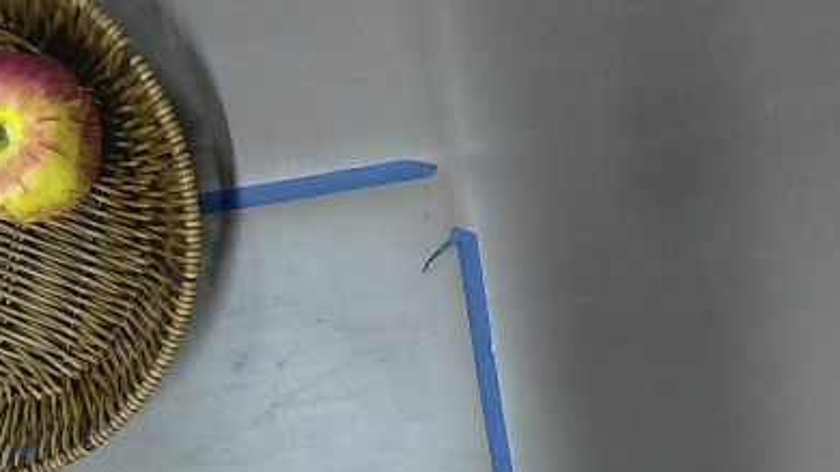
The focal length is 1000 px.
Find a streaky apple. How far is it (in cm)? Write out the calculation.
Location: (9, 130)
Edge pixels: (8, 50), (8, 216)
Apparent size = 216 − 50 = 166 px
Real size ≈ 6.6 cm
Distance = focal length × real size / apparent size = 1000 × 6.6 / 166 = 39.8 cm
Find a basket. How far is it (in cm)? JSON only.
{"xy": [20, 341], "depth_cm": 48.2}
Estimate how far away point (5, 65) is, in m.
0.396
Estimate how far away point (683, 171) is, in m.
0.464
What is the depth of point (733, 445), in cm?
49.7
